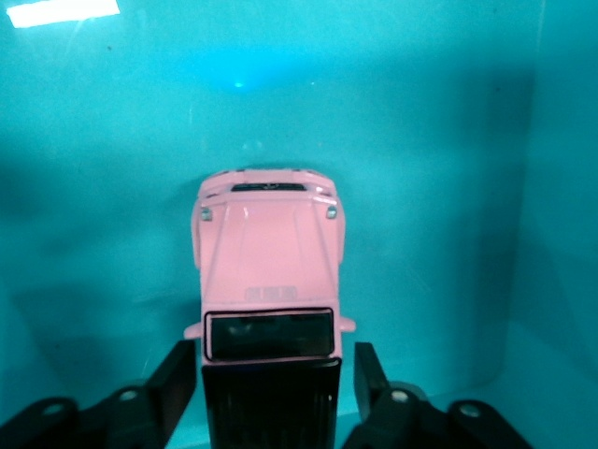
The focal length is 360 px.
1. How far should the fingers shift up or down, in the wrist frame, to be in line with the pink jeep toy @ 268,271, in meters? No need to be exact. Return JSON. Count up as positive.
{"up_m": 0.05}
